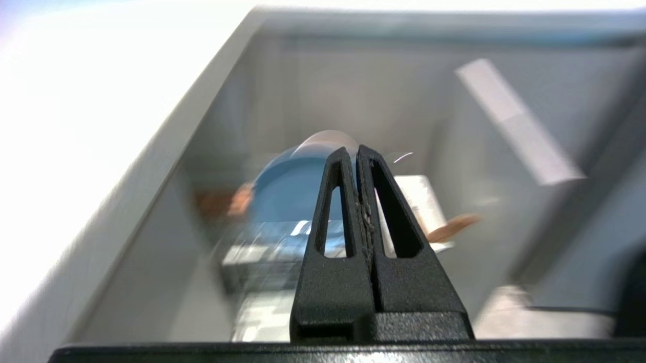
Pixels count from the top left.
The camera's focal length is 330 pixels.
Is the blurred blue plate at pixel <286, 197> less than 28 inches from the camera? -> Yes.
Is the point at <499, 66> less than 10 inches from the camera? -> No.
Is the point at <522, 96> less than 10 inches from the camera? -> No.
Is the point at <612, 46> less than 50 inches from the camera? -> Yes.
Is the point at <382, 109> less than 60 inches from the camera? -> Yes.
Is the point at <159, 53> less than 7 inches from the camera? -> No.
